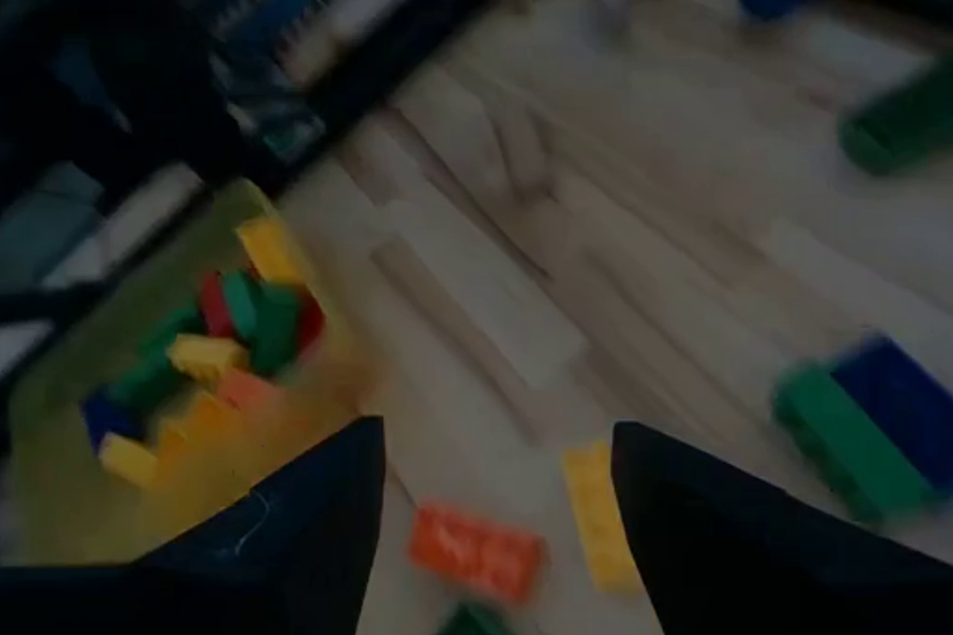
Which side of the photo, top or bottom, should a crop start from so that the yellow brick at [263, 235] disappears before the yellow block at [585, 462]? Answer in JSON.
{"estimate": "top"}
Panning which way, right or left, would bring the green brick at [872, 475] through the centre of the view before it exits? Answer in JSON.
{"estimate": "right"}
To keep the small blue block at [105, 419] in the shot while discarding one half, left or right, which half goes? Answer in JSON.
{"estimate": "right"}
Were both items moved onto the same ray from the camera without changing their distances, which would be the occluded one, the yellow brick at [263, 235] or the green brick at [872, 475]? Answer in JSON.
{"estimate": "the yellow brick"}
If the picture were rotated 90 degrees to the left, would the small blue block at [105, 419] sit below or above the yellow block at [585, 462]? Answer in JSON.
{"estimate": "below"}
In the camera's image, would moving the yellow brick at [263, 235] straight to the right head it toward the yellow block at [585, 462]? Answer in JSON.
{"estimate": "yes"}
